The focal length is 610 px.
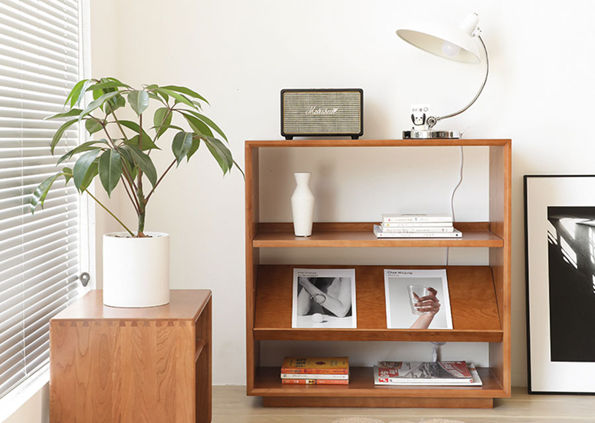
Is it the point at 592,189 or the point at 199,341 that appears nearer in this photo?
the point at 199,341

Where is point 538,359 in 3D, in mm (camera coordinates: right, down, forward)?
(1044, 641, 2621)

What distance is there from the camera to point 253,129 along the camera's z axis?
2.72m

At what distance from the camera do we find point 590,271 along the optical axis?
2.62 metres

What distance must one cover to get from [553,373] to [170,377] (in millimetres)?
1710

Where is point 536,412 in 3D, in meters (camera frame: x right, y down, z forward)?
(0.95, 0.80, 2.41)

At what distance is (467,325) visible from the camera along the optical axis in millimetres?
2471

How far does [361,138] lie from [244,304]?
0.93m

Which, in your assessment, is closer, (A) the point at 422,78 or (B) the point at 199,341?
(B) the point at 199,341

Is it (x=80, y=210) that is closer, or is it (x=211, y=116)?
(x=80, y=210)

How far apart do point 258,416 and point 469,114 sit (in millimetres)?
1566

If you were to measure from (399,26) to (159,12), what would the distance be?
1.08 m

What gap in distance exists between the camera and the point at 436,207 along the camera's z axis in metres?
2.72

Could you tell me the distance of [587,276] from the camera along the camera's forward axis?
262 centimetres

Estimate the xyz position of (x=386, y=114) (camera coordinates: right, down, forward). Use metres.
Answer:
(0.40, -0.43, 2.70)

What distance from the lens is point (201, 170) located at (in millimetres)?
2746

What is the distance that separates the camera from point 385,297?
2598 millimetres

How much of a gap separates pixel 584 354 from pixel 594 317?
16cm

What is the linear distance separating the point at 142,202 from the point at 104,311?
352mm

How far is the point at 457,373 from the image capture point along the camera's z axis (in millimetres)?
2537

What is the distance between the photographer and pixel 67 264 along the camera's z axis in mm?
2191
